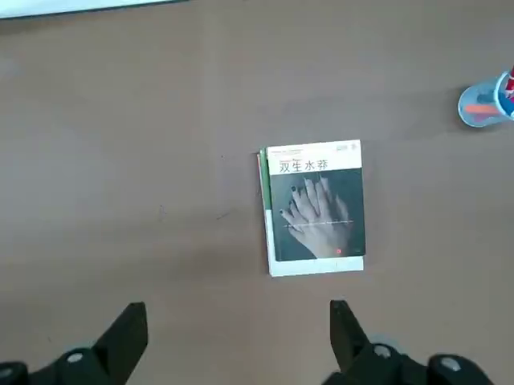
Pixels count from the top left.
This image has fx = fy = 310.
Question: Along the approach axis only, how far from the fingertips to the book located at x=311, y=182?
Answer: 0.408 metres

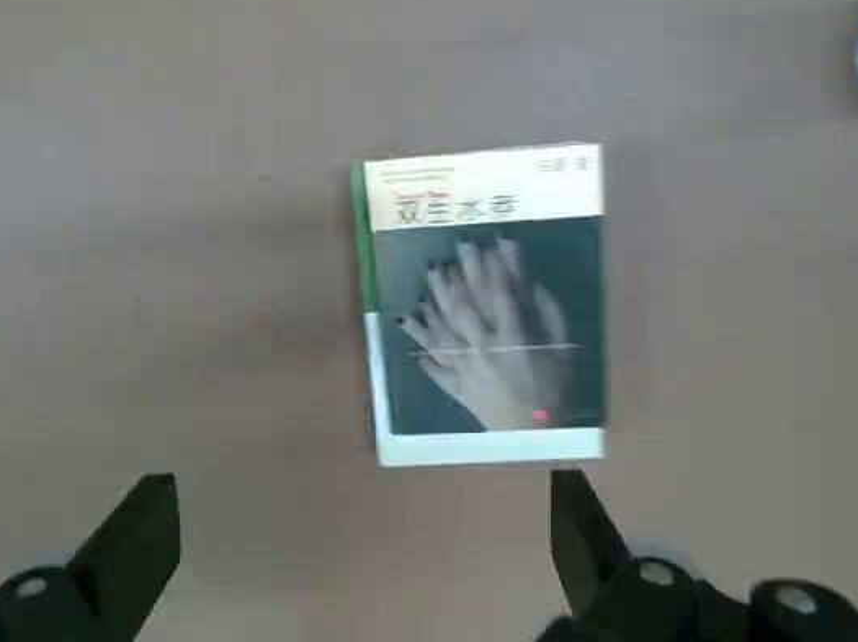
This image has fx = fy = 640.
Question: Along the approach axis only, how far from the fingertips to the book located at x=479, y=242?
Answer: 0.310 metres

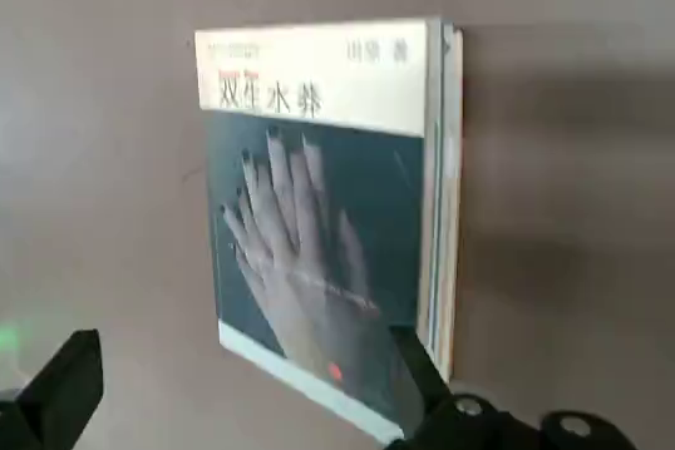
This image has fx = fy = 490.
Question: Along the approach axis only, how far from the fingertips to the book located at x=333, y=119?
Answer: 0.104 metres

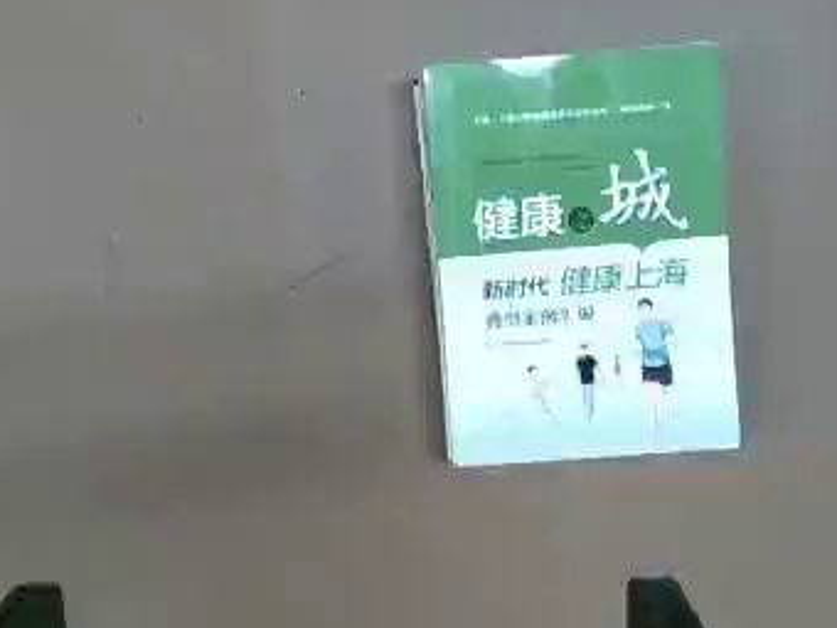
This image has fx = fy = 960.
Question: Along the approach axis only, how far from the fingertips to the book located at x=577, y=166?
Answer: 0.412 metres

